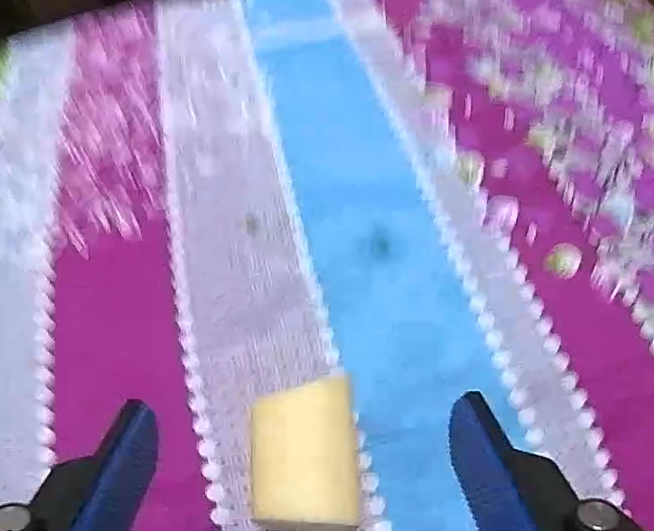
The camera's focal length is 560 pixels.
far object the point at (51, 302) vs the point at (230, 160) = point at (230, 160)
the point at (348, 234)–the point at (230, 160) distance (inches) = 2.9
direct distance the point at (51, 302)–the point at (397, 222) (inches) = 6.2
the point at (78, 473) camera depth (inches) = 3.3
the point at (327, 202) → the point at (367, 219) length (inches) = 0.8
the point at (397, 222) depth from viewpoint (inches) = 9.7
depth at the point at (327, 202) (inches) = 10.0
